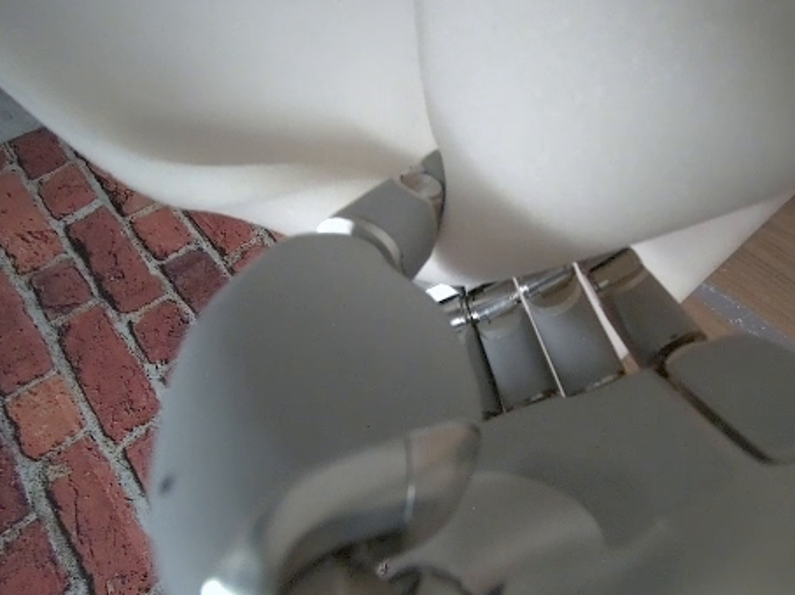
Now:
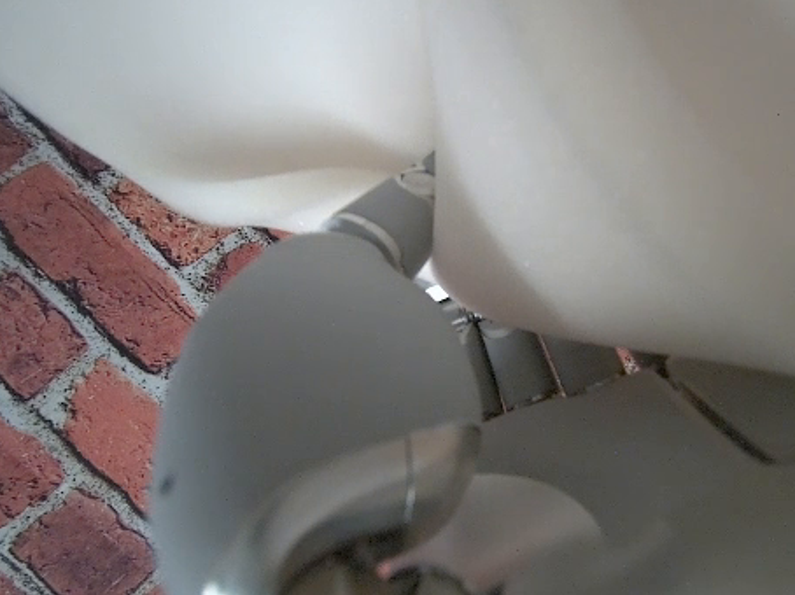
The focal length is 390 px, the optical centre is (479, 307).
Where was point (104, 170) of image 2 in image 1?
hidden
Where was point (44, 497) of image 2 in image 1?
[148, 588]
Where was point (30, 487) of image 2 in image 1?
[142, 579]
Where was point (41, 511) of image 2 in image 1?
out of view
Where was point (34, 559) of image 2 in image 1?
out of view
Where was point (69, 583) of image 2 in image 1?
out of view
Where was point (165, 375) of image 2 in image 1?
hidden
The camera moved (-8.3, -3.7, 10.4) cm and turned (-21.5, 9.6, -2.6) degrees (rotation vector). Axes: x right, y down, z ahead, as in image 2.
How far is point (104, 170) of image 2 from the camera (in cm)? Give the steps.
In image 1: hidden, so can't triangulate
Depth by eye ≈ 32.0 cm
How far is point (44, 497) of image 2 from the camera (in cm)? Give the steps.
In image 1: (148, 588)
Lens distortion: small, but non-square pixels can throw off triangulation
Depth by eye ≈ 28.6 cm
